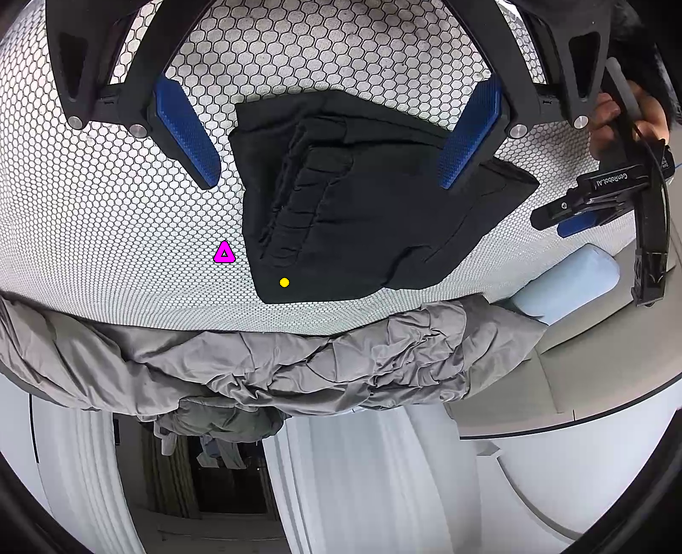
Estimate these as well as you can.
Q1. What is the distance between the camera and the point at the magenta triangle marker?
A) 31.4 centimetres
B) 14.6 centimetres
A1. A) 31.4 centimetres

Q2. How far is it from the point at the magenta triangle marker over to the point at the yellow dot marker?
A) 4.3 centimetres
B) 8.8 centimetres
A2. B) 8.8 centimetres

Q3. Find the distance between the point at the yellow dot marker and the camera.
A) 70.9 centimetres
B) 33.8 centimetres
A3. B) 33.8 centimetres

